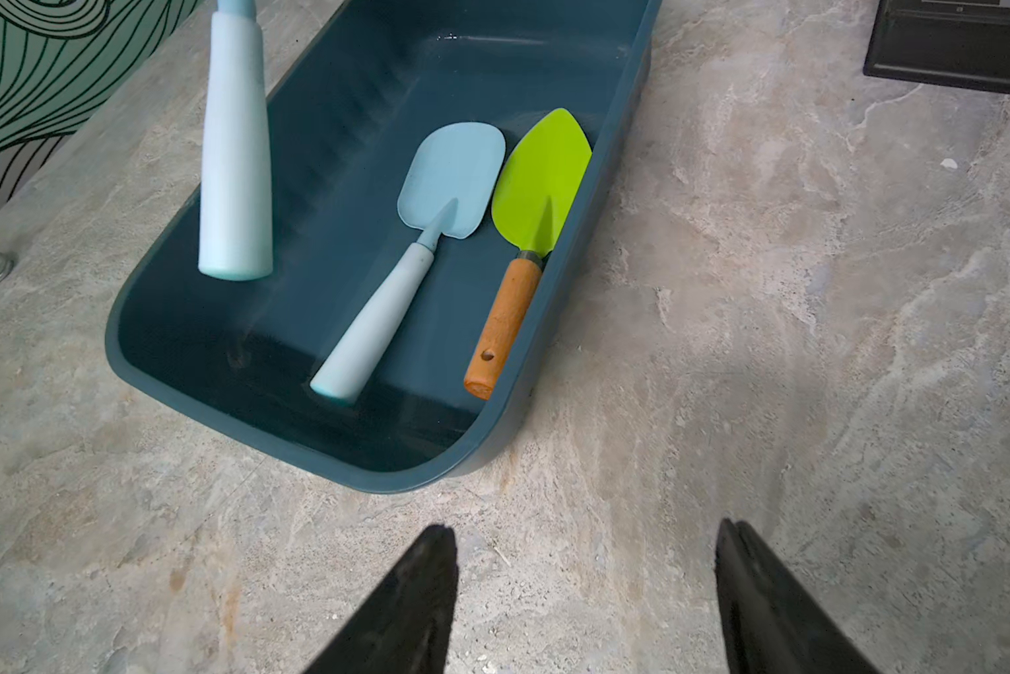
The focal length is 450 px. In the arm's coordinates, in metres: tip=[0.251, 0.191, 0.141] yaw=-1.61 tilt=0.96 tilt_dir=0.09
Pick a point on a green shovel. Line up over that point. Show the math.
Green shovel: pixel (541, 176)
Going straight down, the gripper lands at: (622, 547)
Offset right in the picture ≈ -0.043 m
Offset up in the picture ≈ 0.205 m
Picture right, in the arm's axes = (cos(yaw), sin(yaw)) = (cos(-1.61), sin(-1.61)) = (-0.039, -0.999)
Picture up, in the arm's axes = (-sin(yaw), cos(yaw)) = (0.999, -0.039)
Move = offset right × picture right + offset up × picture up = -0.043 × (-0.039, -0.999) + 0.205 × (0.999, -0.039) = (0.206, 0.035) m
New position = tip + move = (0.251, 0.191) + (0.206, 0.035) = (0.457, 0.226) m
Length of the move = √(0.206² + 0.035²) = 0.209 m
Lined up before moving (within 0.02 m)? 0.209 ≥ 0.02, so no
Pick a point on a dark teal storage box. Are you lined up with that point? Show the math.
Dark teal storage box: pixel (452, 37)
Going straight down, the gripper lands at: (622, 547)
Offset right in the picture ≈ -0.135 m
Offset up in the picture ≈ 0.376 m
Picture right, in the arm's axes = (cos(yaw), sin(yaw)) = (cos(-1.61), sin(-1.61)) = (-0.039, -0.999)
Picture up, in the arm's axes = (-sin(yaw), cos(yaw)) = (0.999, -0.039)
Move = offset right × picture right + offset up × picture up = -0.135 × (-0.039, -0.999) + 0.376 × (0.999, -0.039) = (0.381, 0.120) m
New position = tip + move = (0.251, 0.191) + (0.381, 0.120) = (0.632, 0.311) m
Length of the move = √(0.381² + 0.120²) = 0.399 m
Lined up (within 0.02 m)? 0.399 ≥ 0.02, so no
